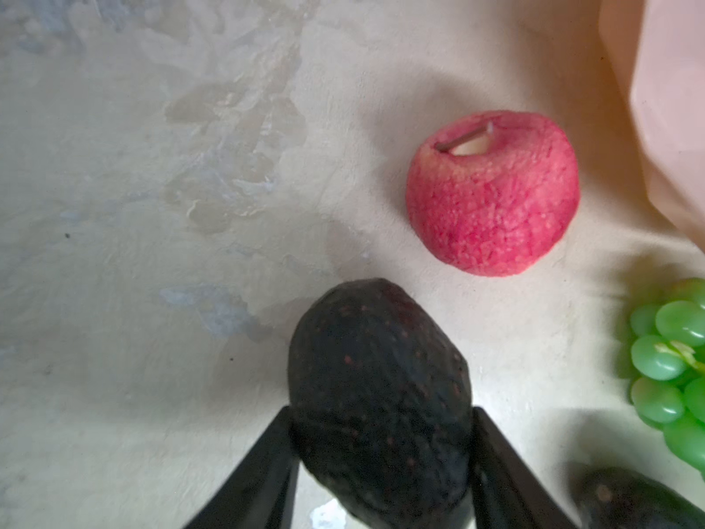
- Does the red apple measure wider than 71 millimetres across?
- no
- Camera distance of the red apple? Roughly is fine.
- 80 millimetres
